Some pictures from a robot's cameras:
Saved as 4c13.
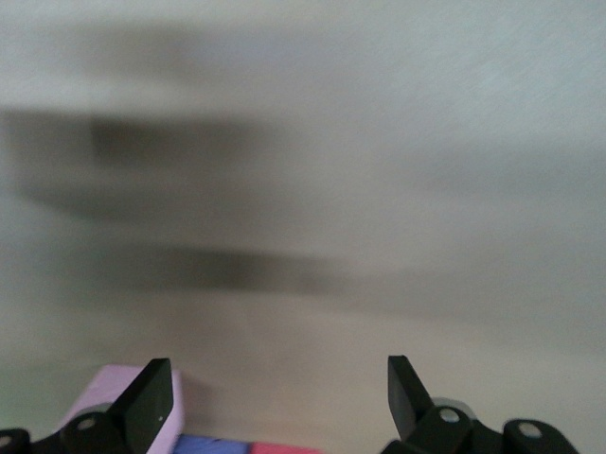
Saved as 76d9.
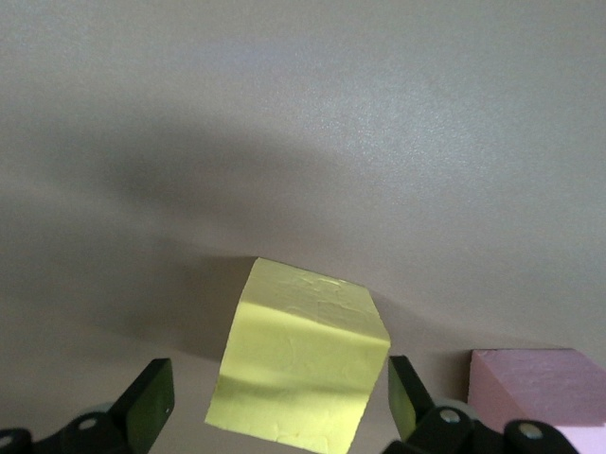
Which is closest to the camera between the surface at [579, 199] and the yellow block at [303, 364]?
That would be the yellow block at [303, 364].
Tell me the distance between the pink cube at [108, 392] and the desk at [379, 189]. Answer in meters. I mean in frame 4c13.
It comes to 0.251 m.
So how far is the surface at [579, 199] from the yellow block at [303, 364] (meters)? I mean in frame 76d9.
~0.164 m
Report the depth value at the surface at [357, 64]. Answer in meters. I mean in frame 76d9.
Close to 0.172 m.
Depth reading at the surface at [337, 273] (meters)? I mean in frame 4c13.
Around 0.262 m.
